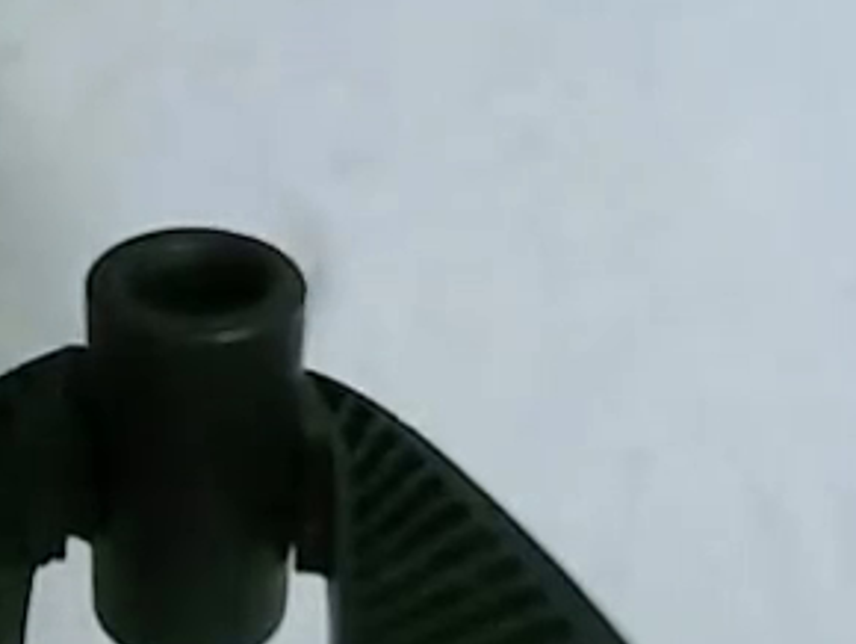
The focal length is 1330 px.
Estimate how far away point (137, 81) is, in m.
0.20
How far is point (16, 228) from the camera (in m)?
0.20
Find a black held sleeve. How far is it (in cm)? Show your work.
Location: (196, 447)
Opposite edges: (94, 446), (312, 448)
Size in pixels = sqrt((312 - 94)^2 + (448 - 446)^2) = 218 px
Real size: about 2.1 cm
Distance from the camera = focal length * real size / size in pixels = 1330 * 2.1 / 218 = 12.8 cm
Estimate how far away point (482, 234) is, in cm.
19.6
